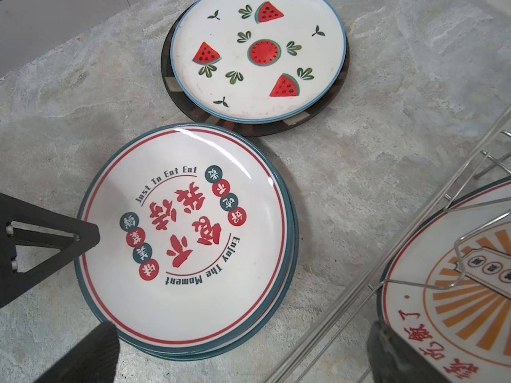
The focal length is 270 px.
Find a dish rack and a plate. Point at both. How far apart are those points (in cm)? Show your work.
Dish rack: pixel (280, 382), depth ≈ 22.2 cm
Plate: pixel (258, 40), depth ≈ 33.6 cm
Difference across the image ≈ 32.2 cm
Depth difference = 33.6 - 22.2 = 11.4 cm
Straight-line distance = √(difference across the image² + depth difference²) = √(32.2² + 11.4²) = 34.2 cm
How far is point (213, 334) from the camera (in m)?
0.22
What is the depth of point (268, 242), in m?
0.24
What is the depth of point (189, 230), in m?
0.26
